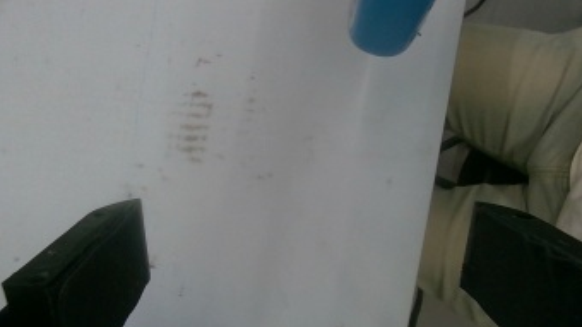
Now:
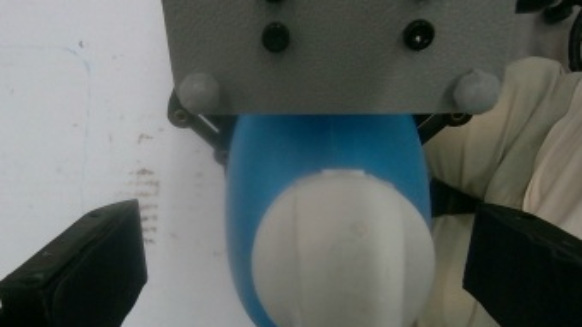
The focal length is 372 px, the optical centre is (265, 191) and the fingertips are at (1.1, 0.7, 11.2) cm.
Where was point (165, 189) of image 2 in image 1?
[216, 112]
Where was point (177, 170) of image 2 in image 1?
[230, 94]
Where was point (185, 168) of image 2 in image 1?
[239, 93]
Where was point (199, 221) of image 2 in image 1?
[247, 145]
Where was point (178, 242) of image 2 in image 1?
[225, 163]
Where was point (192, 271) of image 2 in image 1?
[234, 192]
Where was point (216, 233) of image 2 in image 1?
[262, 157]
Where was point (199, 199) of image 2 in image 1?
[249, 124]
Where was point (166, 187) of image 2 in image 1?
[218, 110]
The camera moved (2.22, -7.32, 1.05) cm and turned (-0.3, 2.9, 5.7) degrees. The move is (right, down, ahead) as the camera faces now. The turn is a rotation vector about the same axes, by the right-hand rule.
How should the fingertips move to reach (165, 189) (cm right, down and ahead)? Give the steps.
In image 1: (216, 112)
Lens distortion: small
With the camera's turn undone = (216, 112) rotated by (0.3, -2.9, -5.7) degrees = (189, 116)
Disparity in y = 116 - 189 = -73 px
Pixels from centre = 116 - 191 = -75 px
Depth = (focal length * move down - pixels from centre * move ahead) / disparity = (372 * (-7.32) - (-75) * 1.05) / (-73) = (-2723.04 - (-78.75)) / (-73) = -2644.29 / (-73) = 36.2 cm
Right of the camera = (x - centre x) * depth / focal length = (165 - 265) * 36.2 / 372 = -9.7 cm
Down from the camera = (y - centre y) * depth / focal length = (189 - 191) * 36.2 / 372 = -0.2 cm
Offset = (right, down, depth) - fingertips = (-9.7, -0.2, 36.2) - (1.1, 0.7, 11.2) = (-10.8, -0.9, 25.0) cm
Between the fingers? no
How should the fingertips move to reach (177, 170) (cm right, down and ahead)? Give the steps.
In image 1: (230, 94)
Lens distortion: small
With the camera's turn undone = (230, 94) rotated by (0.3, -2.9, -5.7) degrees = (201, 96)
Disparity in y = 96 - 170 = -74 px
Pixels from centre = 96 - 191 = -95 px
Depth = (focal length * move down - pixels from centre * move ahead) / disparity = (372 * (-7.32) - (-95) * 1.05) / (-74) = (-2723.04 - (-99.75)) / (-74) = -2623.29 / (-74) = 35.4 cm
Right of the camera = (x - centre x) * depth / focal length = (177 - 265) * 35.4 / 372 = -8.4 cm
Down from the camera = (y - centre y) * depth / focal length = (170 - 191) * 35.4 / 372 = -2.0 cm
Offset = (right, down, depth) - fingertips = (-8.4, -2.0, 35.4) - (1.1, 0.7, 11.2) = (-9.5, -2.7, 24.2) cm
Between the fingers? no
